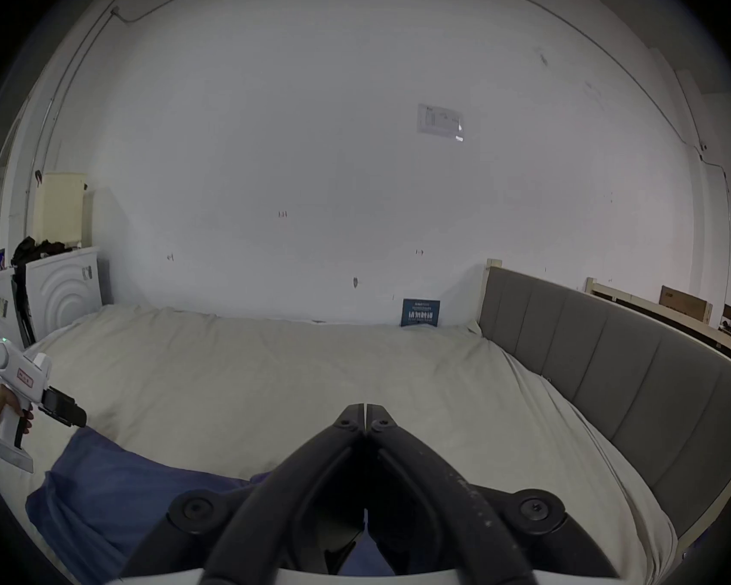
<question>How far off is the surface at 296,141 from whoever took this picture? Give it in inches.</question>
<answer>The camera is 36.3 in from the surface at 296,141.</answer>
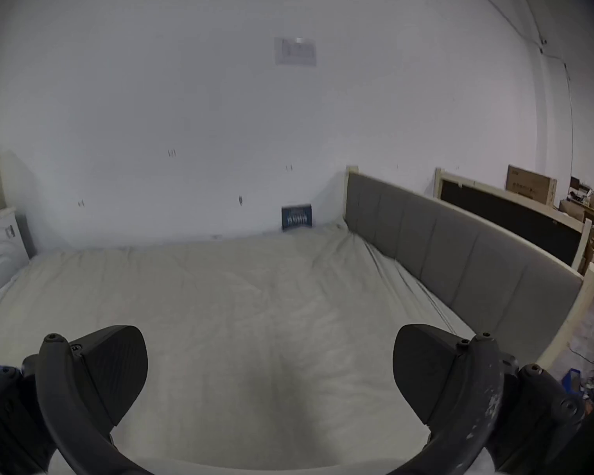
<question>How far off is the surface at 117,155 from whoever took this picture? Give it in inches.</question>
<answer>The camera is 33.2 in from the surface at 117,155.</answer>
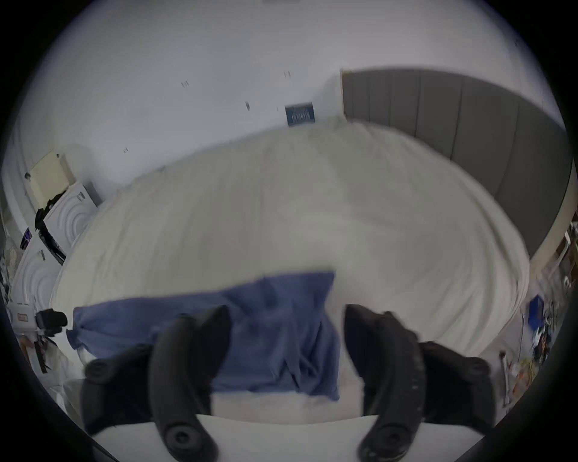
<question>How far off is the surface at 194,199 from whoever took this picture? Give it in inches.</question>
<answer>The camera is 16.7 in from the surface at 194,199.</answer>
